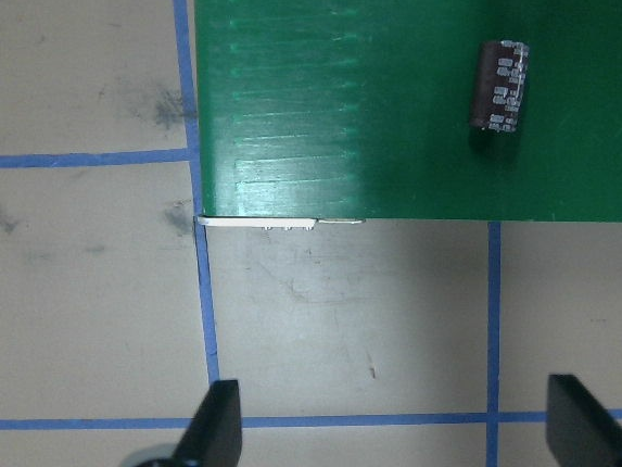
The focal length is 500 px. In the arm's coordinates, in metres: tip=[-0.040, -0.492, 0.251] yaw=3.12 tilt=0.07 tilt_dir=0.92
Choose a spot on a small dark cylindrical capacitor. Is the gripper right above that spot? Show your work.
Small dark cylindrical capacitor: pixel (503, 62)
Where the gripper would land: (377, 228)
Offset right in the image ≈ 0.075 m
Offset up in the image ≈ 0.121 m
Image right, in the arm's axes = (cos(yaw), sin(yaw)) = (cos(3.12), sin(3.12)) = (-1.000, 0.022)
Image up, in the arm's axes = (-sin(yaw), cos(yaw)) = (-0.022, -1.000)
Move = offset right × image right + offset up × image up = 0.075 × (-1.000, 0.022) + 0.121 × (-0.022, -1.000) = (-0.078, -0.119) m
Target = tip + move = (-0.040, -0.492) + (-0.078, -0.119) = (-0.118, -0.611) m
Distance to move = √((-0.078)² + (-0.119)²) = 0.142 m
Lined up (within 0.02 m)? 0.142 ≥ 0.02, so no
